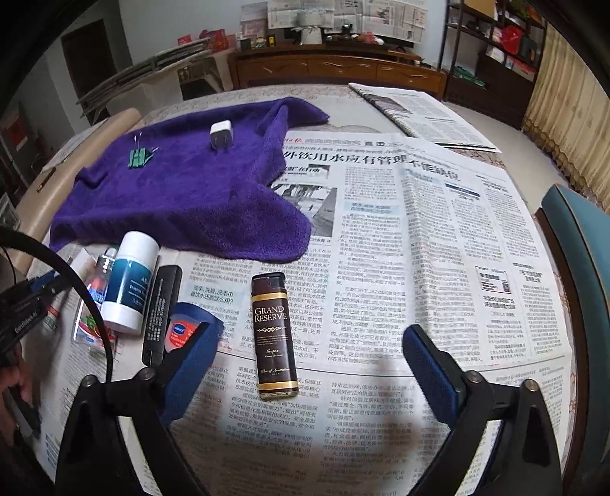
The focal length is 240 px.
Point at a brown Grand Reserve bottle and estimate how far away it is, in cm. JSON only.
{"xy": [275, 330], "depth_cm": 13.3}
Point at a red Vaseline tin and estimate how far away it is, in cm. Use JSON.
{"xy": [183, 330], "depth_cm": 12.3}
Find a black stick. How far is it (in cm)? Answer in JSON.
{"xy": [162, 313], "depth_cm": 13.7}
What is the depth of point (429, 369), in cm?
7.5
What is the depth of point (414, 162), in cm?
22.6
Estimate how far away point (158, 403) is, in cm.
5.3
